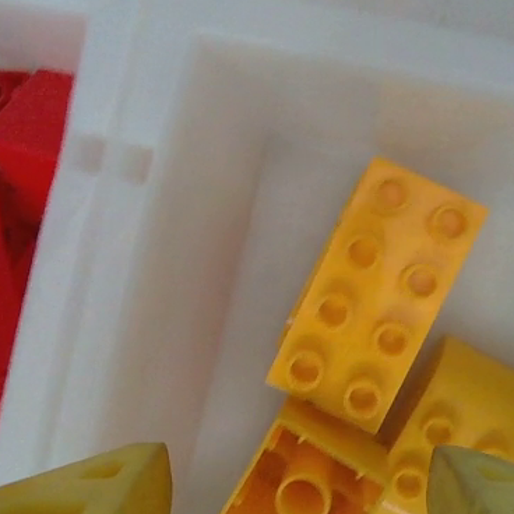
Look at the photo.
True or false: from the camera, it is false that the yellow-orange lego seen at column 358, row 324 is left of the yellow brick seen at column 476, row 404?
False.
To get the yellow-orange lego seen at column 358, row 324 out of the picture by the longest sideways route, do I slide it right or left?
Left.
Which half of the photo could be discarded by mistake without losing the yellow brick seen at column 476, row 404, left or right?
Left.
